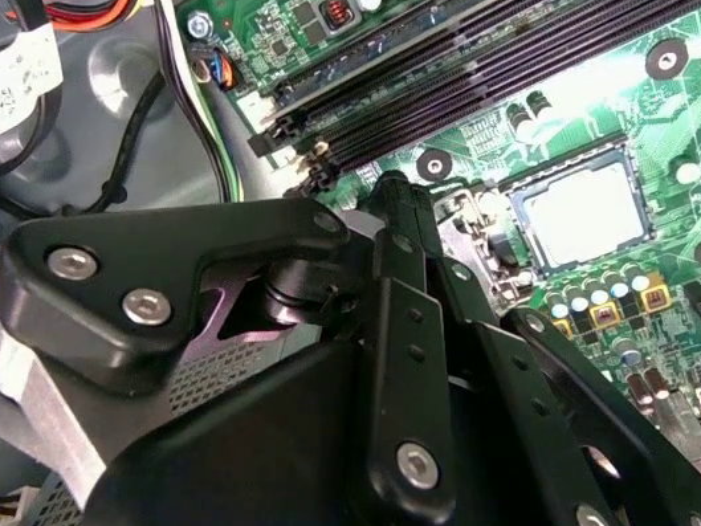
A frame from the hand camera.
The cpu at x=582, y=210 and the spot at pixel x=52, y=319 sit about 15.9 cm from each other.
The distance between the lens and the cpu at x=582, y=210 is 17.4 cm.
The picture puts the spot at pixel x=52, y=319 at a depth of 6.8 cm.
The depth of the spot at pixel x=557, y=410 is 8.7 cm.
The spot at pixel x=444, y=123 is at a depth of 16.3 cm.
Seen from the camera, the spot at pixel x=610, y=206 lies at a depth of 17.2 cm.
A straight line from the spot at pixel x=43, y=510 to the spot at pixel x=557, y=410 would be 15.2 cm long.
